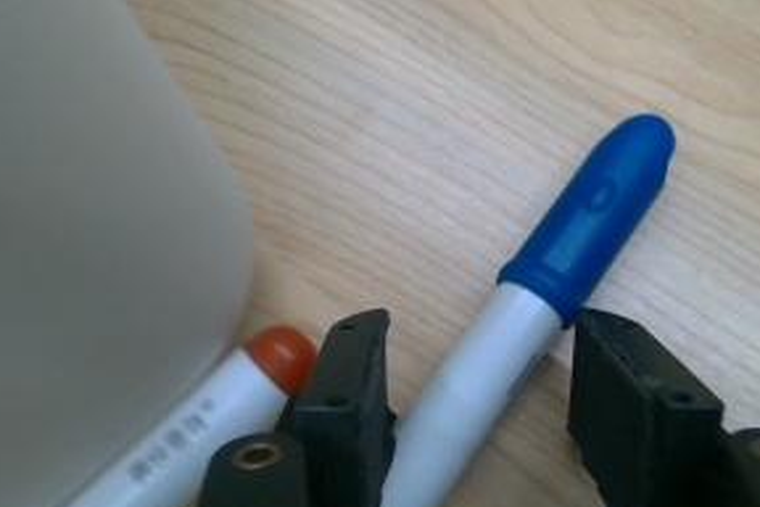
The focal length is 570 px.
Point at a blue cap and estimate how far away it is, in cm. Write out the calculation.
Location: (558, 265)
Endpoints: (538, 294), (658, 117)
Apparent size = sqrt((658 - 538)^2 + (294 - 117)^2) = 214 px
True size ≈ 3.7 cm
Distance = focal length * true size / apparent size = 570 * 3.7 / 214 = 9.9 cm
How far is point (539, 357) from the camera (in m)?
0.110
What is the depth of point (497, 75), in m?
0.133
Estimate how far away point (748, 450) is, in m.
0.066
